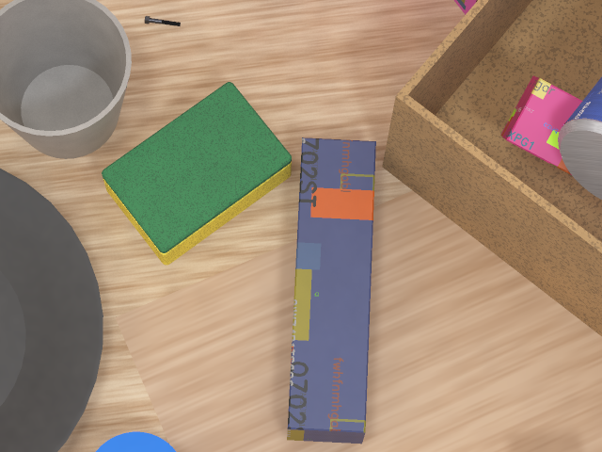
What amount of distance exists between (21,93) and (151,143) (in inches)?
3.75

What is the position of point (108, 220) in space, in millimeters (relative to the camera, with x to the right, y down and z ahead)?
(-116, -3, 1039)

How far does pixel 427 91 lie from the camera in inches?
38.63

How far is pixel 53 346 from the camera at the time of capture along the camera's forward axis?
3.299 ft

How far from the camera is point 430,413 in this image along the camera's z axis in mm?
1008

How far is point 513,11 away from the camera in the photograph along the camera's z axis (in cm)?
104.8

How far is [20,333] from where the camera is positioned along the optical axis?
3.326 feet

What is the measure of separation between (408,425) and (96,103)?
27.4 centimetres

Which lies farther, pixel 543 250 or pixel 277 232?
pixel 277 232

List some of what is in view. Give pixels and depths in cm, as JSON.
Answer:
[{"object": "sponge", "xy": [198, 172], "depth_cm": 101.4}]

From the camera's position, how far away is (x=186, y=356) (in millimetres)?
1015

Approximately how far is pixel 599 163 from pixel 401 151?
0.415 feet

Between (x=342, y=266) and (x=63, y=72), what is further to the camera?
(x=63, y=72)

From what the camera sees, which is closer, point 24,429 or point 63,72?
point 24,429

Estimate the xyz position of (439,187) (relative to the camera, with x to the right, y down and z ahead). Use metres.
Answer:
(0.081, -0.022, 1.008)

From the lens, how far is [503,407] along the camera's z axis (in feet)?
3.312

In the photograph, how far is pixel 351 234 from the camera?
0.998 m

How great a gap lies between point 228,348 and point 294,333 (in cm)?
5.5
